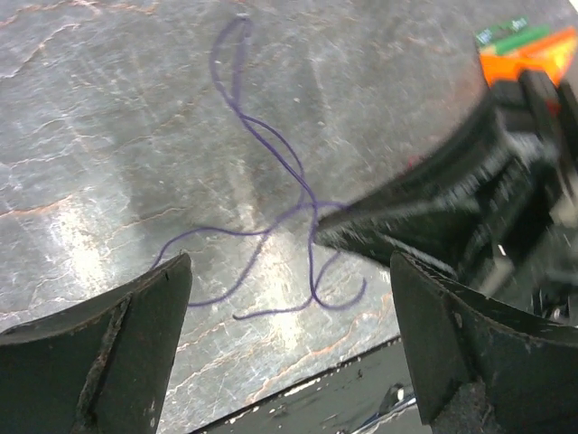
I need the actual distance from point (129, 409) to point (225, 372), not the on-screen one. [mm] 180 millimeters
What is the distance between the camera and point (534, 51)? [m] 0.291 meters
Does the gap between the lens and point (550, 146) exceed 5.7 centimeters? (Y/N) Y
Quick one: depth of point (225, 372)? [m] 0.261 meters
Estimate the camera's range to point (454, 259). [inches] 6.9 inches
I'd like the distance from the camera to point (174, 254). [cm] 24.3 centimeters
